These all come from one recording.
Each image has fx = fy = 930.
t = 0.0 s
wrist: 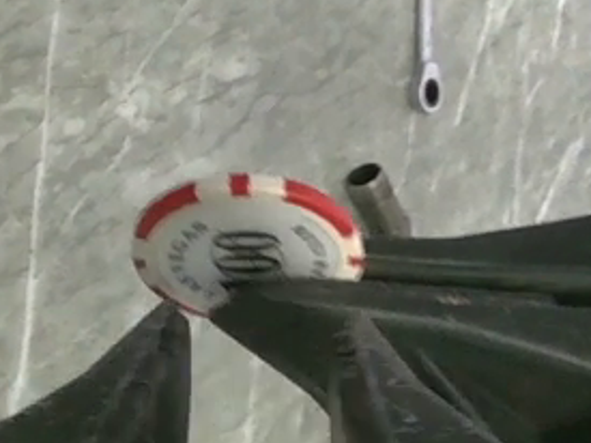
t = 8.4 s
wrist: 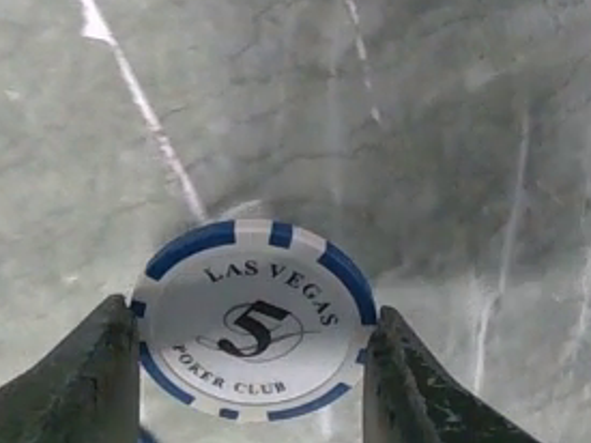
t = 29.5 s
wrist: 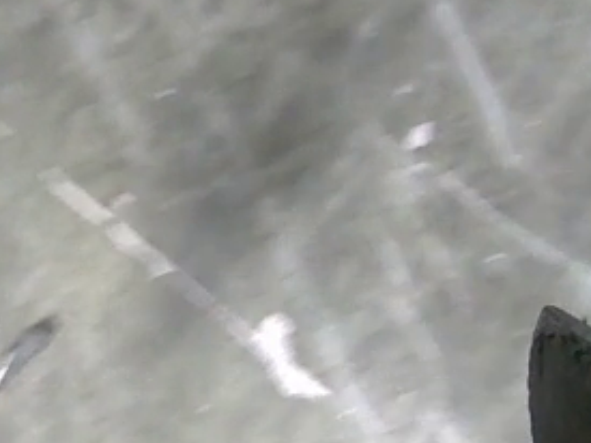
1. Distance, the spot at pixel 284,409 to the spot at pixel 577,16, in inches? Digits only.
6.3
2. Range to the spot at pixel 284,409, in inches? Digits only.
11.9
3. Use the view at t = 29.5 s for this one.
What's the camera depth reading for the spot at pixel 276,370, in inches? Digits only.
11.9
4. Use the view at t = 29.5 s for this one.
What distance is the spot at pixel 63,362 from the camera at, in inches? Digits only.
11.8
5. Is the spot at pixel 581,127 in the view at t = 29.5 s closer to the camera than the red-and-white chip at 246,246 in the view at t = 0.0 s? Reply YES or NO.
NO
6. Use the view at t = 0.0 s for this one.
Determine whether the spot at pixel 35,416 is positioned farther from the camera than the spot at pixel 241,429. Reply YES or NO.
NO
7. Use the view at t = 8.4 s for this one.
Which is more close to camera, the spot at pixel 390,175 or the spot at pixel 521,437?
spot at pixel 521,437
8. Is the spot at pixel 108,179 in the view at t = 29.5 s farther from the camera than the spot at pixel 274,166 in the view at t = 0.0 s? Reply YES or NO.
NO
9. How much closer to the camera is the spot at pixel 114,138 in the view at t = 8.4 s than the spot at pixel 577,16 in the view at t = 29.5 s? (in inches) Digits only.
5.8
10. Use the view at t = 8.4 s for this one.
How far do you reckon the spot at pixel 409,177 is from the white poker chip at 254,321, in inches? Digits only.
1.4
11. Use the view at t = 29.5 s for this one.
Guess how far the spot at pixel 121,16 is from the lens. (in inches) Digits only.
11.5
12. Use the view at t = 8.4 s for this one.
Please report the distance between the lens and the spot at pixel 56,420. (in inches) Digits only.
3.7
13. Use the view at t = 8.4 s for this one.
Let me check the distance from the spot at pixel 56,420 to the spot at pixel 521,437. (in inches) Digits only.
1.8
